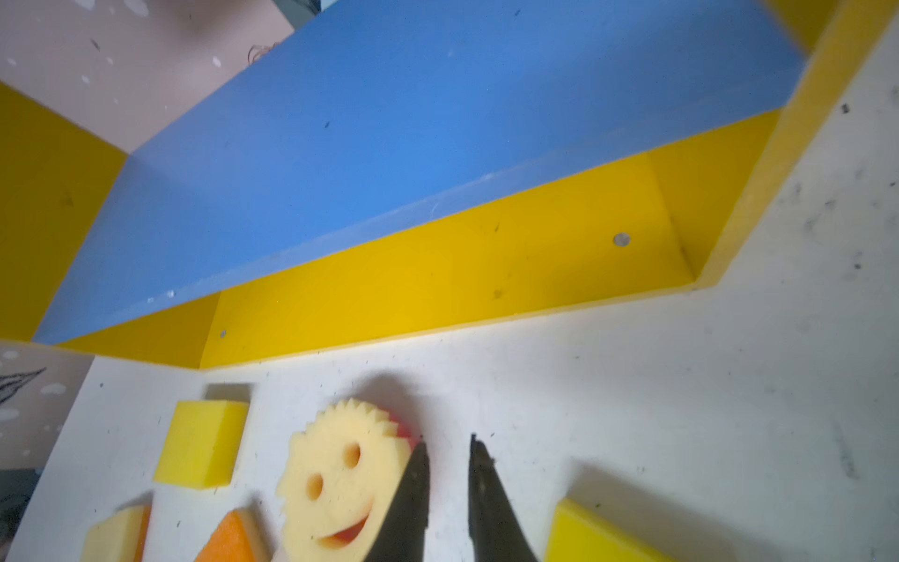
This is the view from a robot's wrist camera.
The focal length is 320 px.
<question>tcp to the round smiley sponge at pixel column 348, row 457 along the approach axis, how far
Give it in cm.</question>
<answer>8.2 centimeters along the approach axis.</answer>
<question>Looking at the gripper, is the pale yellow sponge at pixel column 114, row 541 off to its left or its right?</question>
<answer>Left, as far as I can tell.</answer>
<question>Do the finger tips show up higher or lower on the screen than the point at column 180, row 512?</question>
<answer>In the shot, the finger tips appear higher than the point at column 180, row 512.</answer>
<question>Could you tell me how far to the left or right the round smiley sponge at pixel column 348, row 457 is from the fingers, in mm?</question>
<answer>68 millimeters left to line up with the round smiley sponge at pixel column 348, row 457.</answer>
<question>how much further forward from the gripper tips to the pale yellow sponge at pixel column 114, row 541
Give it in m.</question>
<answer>Close to 0.112 meters.</answer>
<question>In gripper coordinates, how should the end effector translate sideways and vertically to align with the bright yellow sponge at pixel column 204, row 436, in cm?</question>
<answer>The sideways and vertical offset from the gripper's axis to the bright yellow sponge at pixel column 204, row 436 is 23.4 centimeters left and 17.9 centimeters down.</answer>
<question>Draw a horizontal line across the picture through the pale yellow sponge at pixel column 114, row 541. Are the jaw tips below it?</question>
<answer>No.</answer>
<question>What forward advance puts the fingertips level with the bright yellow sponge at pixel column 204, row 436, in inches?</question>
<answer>5.9 inches in the pointing direction.</answer>
